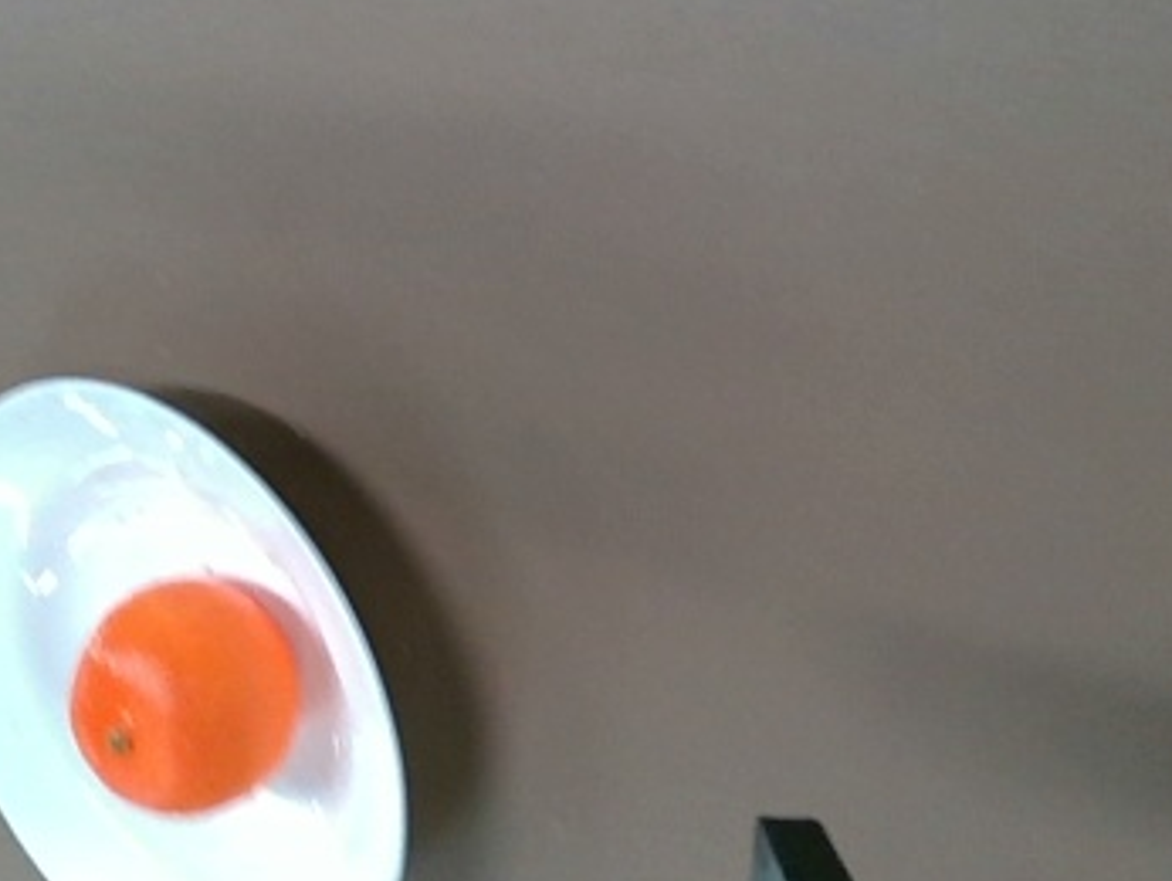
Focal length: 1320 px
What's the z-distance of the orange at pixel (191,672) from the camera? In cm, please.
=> approximately 39.9cm
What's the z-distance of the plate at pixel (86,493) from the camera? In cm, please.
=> approximately 46.3cm
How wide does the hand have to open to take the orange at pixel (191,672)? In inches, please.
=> approximately 2.8in
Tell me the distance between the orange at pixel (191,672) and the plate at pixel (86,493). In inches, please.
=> approximately 3.7in
